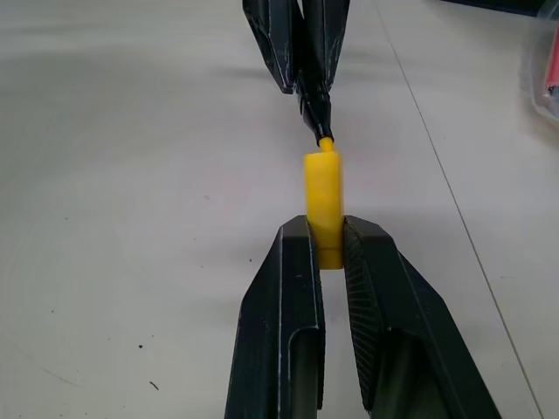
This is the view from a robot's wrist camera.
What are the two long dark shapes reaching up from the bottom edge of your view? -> They are the jaws of a gripper.
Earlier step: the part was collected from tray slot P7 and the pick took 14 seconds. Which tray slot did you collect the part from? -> Slot P7
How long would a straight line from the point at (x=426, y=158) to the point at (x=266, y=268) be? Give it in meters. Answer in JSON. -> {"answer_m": 0.262}
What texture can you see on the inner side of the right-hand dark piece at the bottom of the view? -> Fine parallel ridges
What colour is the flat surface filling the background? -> The surface is a pale greyish white.
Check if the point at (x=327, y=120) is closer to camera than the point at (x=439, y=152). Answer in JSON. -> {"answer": true}
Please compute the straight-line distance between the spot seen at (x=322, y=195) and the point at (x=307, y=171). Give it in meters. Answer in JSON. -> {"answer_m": 0.008}
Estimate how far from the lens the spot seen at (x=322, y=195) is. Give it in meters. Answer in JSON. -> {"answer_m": 0.092}
